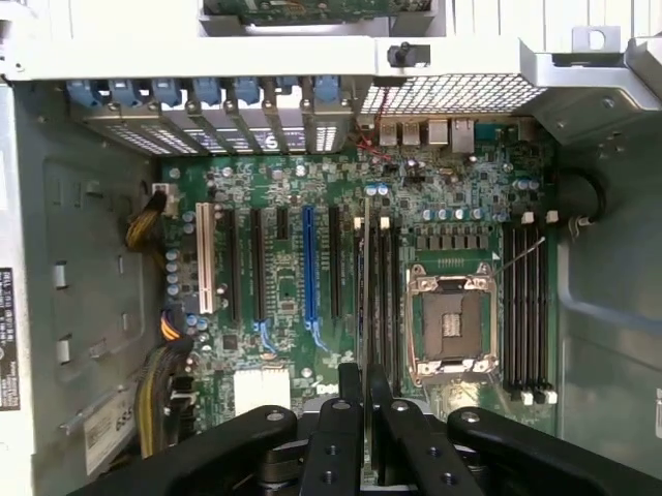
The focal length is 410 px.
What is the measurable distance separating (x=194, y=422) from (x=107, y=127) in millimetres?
236

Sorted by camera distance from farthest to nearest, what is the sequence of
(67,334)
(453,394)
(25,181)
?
(453,394)
(67,334)
(25,181)

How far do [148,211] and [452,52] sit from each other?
19.8 cm

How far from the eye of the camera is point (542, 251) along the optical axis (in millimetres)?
335

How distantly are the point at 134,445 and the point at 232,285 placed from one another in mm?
131

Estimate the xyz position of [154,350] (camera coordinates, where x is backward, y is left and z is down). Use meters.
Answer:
(-0.256, 0.111, 0.062)

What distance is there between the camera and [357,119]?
11.70 inches

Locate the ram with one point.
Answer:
(364, 280)

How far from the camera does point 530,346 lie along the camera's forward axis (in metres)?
0.34

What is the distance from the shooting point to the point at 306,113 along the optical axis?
220mm

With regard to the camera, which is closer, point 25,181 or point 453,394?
point 25,181

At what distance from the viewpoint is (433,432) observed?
9.1cm

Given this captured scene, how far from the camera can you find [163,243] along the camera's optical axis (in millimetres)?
325

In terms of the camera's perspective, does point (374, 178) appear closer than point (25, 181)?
No

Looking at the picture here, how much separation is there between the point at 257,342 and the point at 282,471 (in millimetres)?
244

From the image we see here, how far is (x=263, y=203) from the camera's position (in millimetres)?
329

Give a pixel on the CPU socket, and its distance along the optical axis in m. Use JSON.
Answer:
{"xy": [452, 326], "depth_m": 0.337}

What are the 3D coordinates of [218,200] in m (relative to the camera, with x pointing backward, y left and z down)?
(-0.324, 0.089, -0.041)

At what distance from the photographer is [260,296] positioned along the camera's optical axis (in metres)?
0.32
